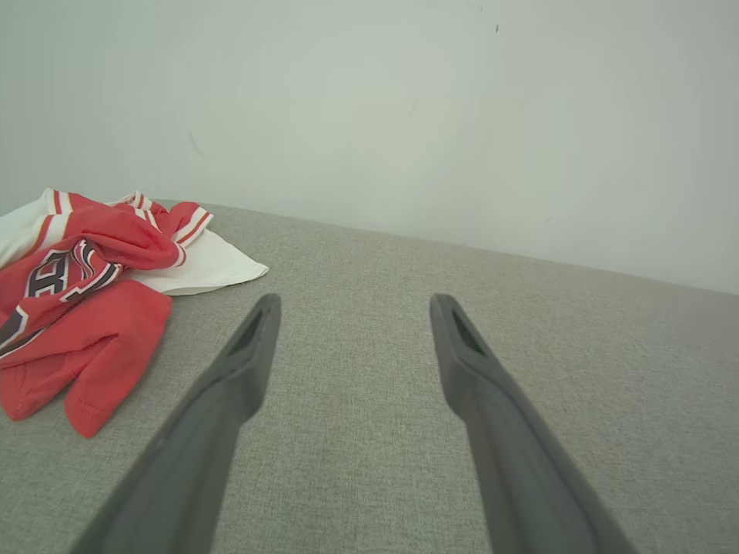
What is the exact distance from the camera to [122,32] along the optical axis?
0.460 m

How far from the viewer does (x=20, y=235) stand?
0.712 feet

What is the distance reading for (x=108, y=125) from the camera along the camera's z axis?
1.722 ft

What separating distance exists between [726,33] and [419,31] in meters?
0.412

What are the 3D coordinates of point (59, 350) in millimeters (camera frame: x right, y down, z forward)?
(-176, 42, 202)

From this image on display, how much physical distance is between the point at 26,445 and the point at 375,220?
509mm

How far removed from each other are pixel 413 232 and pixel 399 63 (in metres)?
0.258

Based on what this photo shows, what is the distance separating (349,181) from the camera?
1.911 feet

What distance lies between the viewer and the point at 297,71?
495 mm

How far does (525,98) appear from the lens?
1.716 feet

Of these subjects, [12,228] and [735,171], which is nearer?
[12,228]

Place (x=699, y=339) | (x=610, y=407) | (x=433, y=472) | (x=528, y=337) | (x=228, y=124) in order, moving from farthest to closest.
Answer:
(x=228, y=124) > (x=699, y=339) > (x=528, y=337) > (x=610, y=407) > (x=433, y=472)

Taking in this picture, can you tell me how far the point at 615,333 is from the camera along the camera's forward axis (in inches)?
14.30

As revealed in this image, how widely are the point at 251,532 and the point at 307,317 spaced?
14.9cm

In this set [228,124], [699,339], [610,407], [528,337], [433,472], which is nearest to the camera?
[433,472]

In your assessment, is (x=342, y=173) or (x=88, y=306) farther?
(x=342, y=173)

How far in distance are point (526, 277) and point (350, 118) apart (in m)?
0.322

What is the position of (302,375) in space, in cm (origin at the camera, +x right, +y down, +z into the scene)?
(-4.5, 6.7, 25.3)

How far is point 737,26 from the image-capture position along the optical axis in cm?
47.8

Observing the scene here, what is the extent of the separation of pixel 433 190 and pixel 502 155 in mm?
112

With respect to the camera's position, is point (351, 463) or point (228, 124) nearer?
point (351, 463)

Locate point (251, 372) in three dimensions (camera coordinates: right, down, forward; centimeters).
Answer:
(-2.5, 2.0, 7.9)

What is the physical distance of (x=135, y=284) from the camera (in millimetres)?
247
